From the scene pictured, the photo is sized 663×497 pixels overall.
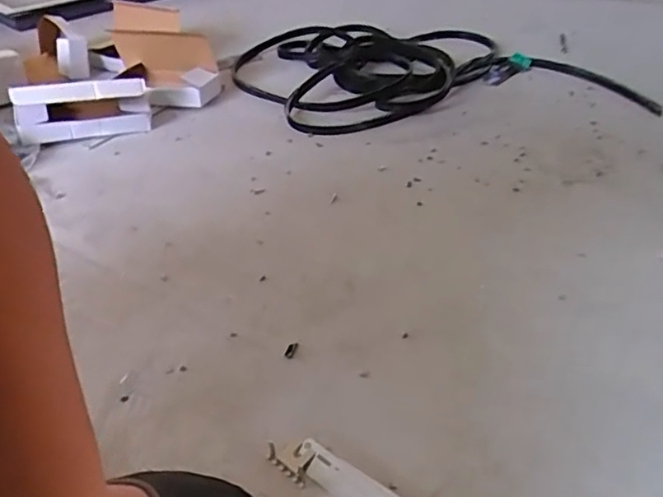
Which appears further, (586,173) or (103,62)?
(103,62)

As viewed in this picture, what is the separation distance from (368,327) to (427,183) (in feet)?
1.145

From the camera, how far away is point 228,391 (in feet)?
1.943

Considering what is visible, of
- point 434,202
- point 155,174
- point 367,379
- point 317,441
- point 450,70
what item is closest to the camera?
point 317,441

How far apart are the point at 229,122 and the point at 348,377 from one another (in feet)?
2.179

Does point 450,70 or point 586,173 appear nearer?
point 586,173

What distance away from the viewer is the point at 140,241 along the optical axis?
0.800m

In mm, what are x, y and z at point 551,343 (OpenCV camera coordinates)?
(232, 100, 625)

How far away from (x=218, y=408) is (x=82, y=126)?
2.251 feet

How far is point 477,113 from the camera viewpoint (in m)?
1.123

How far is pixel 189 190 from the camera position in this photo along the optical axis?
0.924 m

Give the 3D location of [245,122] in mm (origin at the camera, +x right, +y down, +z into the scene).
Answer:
(-164, -241, 1114)

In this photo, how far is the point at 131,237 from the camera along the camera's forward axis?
0.814 metres

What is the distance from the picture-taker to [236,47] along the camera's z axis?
178.5 cm

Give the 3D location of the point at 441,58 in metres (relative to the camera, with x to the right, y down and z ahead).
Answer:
(0.240, -0.414, 1.276)

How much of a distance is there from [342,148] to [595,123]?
458 mm

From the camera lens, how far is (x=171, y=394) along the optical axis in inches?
23.12

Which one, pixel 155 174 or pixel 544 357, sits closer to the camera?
pixel 544 357

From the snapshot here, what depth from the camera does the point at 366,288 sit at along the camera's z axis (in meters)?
0.695

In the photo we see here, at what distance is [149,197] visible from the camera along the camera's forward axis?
917mm

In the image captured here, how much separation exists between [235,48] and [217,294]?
1.285 m

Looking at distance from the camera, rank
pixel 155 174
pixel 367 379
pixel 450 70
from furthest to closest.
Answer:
pixel 450 70, pixel 155 174, pixel 367 379

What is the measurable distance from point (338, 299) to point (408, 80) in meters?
0.646
